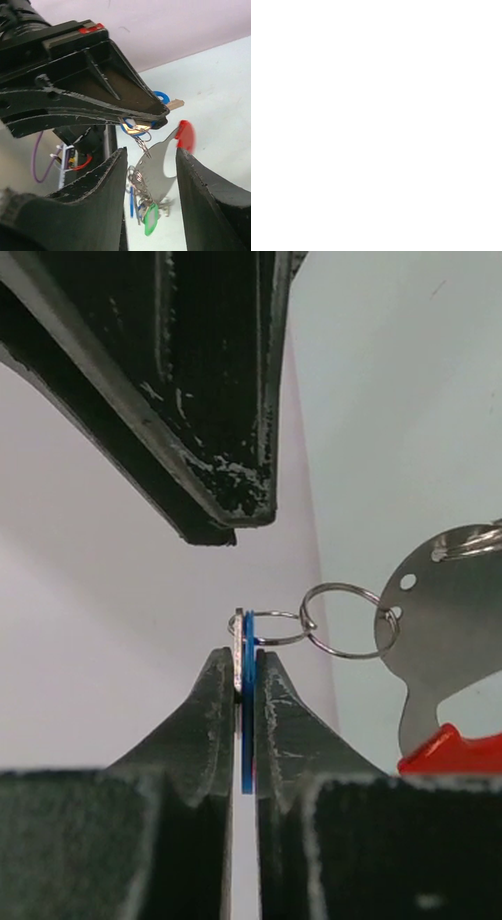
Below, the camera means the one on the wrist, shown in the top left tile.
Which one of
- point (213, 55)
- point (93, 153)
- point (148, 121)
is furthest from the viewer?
point (213, 55)

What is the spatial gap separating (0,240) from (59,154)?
24.16 inches

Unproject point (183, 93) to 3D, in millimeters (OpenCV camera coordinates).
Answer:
(157, -85, 594)

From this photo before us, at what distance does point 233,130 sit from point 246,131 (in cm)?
2.8

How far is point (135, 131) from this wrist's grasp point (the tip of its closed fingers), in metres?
0.03

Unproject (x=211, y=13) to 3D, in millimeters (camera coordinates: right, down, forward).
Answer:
(262, -343, 661)

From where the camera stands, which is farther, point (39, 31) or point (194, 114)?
point (194, 114)

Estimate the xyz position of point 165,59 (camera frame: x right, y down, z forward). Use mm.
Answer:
(142, -229, 769)

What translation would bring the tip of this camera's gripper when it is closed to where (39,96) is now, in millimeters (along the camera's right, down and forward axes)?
(-76, -38, 13)

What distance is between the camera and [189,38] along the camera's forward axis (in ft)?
2.35

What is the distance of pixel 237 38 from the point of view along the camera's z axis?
0.72 meters

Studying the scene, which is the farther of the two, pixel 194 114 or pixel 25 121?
pixel 194 114

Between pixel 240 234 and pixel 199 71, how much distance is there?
0.63 m

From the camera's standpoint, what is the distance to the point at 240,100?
51.2 cm

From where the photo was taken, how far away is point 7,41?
16.5 cm

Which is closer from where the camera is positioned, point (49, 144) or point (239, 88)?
point (239, 88)

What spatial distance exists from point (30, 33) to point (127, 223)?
1.237ft

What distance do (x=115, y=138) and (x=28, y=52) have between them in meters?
0.43

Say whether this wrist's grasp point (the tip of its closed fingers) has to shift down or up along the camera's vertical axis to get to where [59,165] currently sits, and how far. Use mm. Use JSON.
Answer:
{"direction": "down", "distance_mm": 86}

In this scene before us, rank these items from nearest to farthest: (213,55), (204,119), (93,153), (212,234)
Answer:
1. (212,234)
2. (204,119)
3. (93,153)
4. (213,55)

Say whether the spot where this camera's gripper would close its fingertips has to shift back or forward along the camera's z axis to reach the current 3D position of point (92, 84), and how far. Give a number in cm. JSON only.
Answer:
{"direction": "forward", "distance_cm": 2.7}

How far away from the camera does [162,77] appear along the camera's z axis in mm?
666

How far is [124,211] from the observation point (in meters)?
0.46

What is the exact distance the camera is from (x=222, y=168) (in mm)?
429

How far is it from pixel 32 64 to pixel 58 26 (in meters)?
0.04

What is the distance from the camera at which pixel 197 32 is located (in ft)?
2.31

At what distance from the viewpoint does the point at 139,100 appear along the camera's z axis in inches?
6.48
